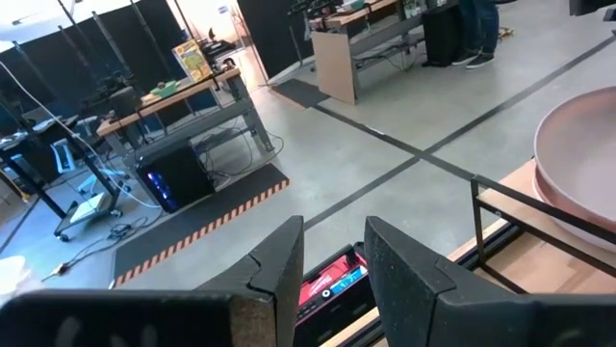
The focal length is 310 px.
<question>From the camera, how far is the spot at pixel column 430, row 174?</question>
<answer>2087 millimeters</answer>
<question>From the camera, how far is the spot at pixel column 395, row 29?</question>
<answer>3517 millimeters</answer>
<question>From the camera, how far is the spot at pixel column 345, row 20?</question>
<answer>3258 millimeters</answer>
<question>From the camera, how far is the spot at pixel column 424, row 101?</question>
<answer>3004 millimeters</answer>
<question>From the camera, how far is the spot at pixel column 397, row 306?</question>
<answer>76 millimeters</answer>
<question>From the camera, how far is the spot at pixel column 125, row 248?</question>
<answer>2588 millimeters</answer>
